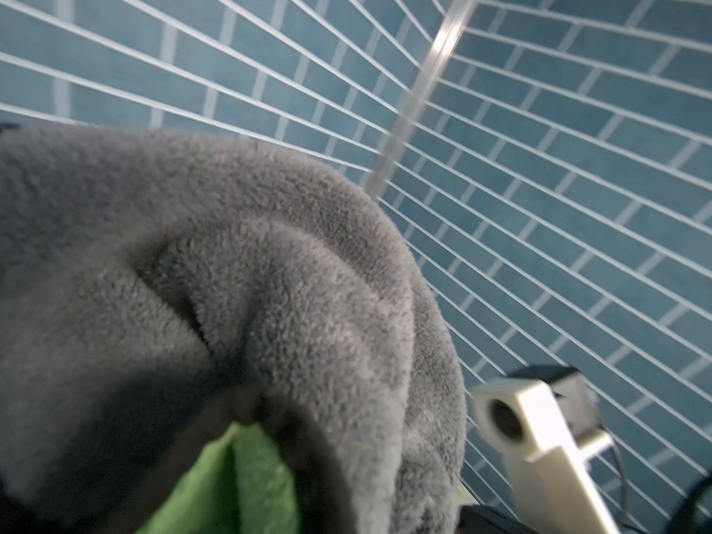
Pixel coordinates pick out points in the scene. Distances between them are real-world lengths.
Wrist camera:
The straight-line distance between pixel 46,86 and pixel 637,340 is 32 in.
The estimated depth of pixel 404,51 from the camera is 22 in.
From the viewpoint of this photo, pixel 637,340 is 20 in away.
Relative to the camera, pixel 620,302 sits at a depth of 20 in.
